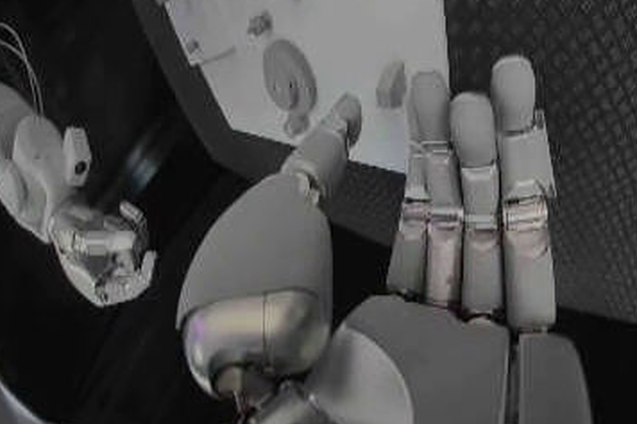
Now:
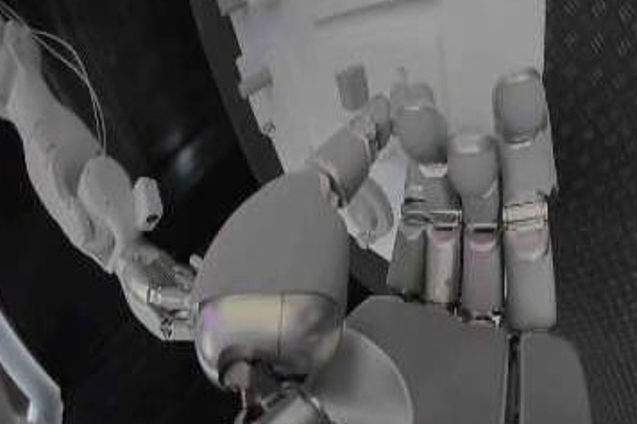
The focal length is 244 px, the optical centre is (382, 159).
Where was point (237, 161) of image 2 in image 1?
[190, 146]
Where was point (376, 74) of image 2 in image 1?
out of view
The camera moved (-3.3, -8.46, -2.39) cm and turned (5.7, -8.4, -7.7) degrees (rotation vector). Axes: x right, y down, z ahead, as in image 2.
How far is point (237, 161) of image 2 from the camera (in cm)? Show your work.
Match in image 1: (190, 146)
Lens distortion: too large to triangulate
Depth ≈ 128.7 cm
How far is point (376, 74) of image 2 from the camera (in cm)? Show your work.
Match in image 1: out of view, so can't triangulate
Depth ≈ 15.6 cm
